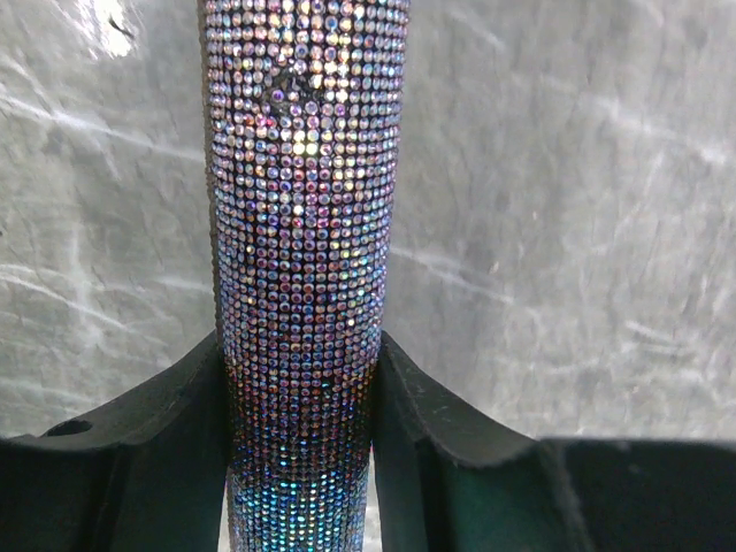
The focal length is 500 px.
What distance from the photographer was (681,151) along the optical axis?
0.539ft

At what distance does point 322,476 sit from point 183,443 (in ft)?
0.157

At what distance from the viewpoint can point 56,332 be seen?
16.5 cm

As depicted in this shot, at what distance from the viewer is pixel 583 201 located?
168 mm

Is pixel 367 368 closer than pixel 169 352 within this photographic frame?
Yes

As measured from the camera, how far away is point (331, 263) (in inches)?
3.81

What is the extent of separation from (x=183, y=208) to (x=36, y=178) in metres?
0.043

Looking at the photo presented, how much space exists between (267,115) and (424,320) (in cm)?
11.6

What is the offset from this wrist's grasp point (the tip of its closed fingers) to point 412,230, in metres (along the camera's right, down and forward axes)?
(0.033, -0.033, 0.017)

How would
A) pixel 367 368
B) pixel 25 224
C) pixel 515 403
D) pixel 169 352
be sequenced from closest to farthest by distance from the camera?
pixel 367 368
pixel 25 224
pixel 169 352
pixel 515 403

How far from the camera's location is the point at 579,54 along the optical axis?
0.472 ft

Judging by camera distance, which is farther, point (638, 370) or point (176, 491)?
point (638, 370)

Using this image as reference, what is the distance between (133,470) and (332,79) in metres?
0.066

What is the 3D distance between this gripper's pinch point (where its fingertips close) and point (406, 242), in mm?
46

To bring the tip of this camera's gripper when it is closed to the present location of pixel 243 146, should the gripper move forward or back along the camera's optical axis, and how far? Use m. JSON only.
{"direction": "back", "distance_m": 0.061}

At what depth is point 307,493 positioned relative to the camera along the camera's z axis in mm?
116

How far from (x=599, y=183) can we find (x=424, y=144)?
0.198 ft

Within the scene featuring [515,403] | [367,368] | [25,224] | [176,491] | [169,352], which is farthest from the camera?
[515,403]

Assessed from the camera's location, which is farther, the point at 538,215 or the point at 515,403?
the point at 515,403

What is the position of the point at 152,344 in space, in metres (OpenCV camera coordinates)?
(-0.078, 0.025, 0.173)

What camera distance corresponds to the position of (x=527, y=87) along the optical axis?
0.146m

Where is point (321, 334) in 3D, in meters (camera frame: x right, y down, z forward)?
(-0.010, 0.012, 0.102)

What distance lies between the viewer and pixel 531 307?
189 mm

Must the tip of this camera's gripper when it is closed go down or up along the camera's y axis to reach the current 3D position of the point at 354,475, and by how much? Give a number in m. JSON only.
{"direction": "down", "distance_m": 0.031}

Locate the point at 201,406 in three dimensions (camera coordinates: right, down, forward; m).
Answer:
(-0.031, 0.024, 0.090)

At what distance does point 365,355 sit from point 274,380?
0.021m

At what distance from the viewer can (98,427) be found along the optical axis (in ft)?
0.235
